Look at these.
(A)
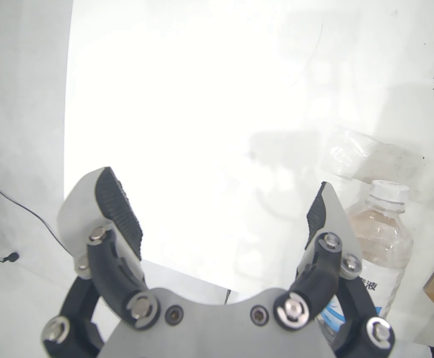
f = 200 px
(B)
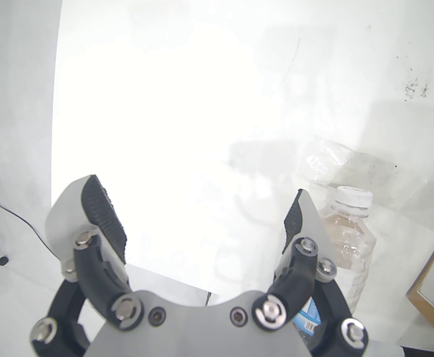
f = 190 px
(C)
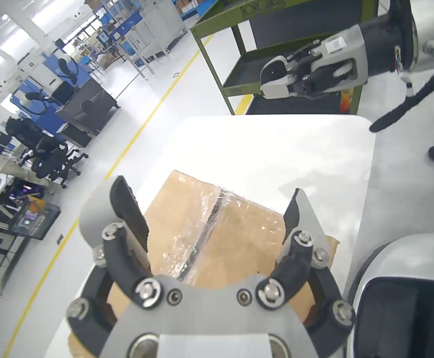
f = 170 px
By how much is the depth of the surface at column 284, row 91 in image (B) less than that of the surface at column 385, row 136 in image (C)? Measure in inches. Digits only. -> 26.6
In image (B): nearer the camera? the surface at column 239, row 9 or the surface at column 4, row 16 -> surface at column 239, row 9
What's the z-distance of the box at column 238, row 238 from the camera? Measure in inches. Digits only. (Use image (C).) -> 6.8
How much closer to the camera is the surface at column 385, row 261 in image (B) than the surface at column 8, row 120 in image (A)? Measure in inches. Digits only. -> 31.5
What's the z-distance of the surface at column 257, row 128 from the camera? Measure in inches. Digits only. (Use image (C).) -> 18.3
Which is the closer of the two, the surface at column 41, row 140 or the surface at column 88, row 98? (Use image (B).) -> surface at column 88, row 98
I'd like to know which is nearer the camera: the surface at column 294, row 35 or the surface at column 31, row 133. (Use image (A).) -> surface at column 294, row 35
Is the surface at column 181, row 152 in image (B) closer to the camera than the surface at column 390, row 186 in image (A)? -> Nope.
